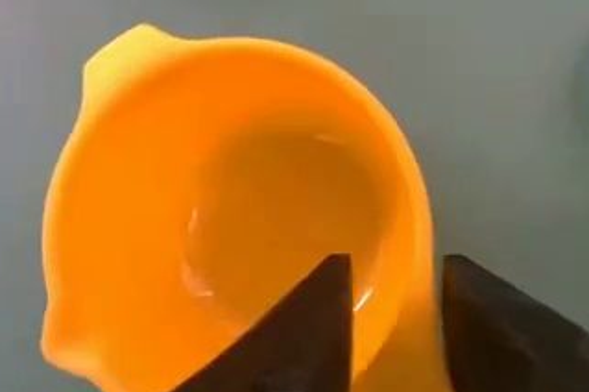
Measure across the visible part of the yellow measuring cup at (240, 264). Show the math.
Actual span ≈ 7.1 cm
Endpoints: (43, 264), (434, 264)
Apparent span = 434 - 43 = 391 px
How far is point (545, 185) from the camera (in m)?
0.138
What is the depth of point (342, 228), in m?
0.137
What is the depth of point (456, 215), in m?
0.142
